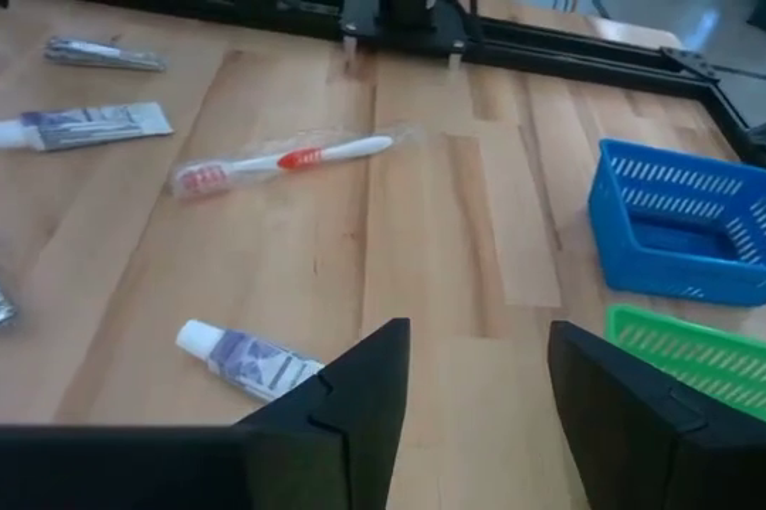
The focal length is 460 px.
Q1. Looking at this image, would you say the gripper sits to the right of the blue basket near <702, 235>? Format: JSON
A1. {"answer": false}

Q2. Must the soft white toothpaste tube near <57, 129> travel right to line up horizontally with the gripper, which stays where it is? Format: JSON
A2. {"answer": true}

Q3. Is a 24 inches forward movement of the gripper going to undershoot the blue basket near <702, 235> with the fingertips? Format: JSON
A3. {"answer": false}

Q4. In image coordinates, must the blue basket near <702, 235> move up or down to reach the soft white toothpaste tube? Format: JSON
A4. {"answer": "up"}

